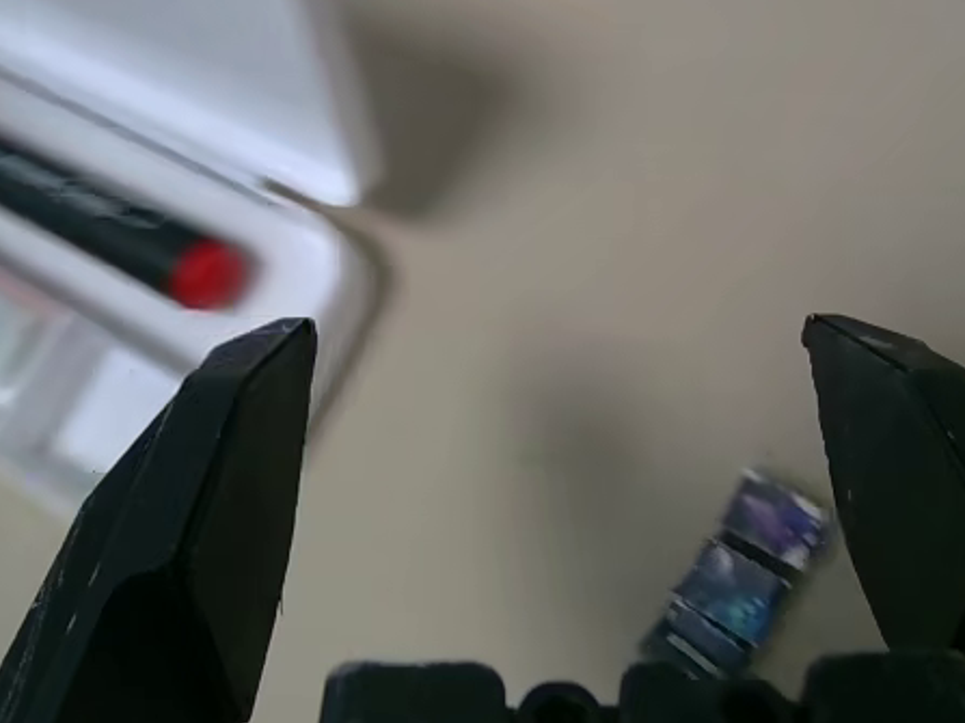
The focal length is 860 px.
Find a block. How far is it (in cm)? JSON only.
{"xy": [737, 579], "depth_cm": 15.6}
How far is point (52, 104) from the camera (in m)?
0.233
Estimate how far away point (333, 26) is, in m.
0.150
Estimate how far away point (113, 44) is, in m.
0.208
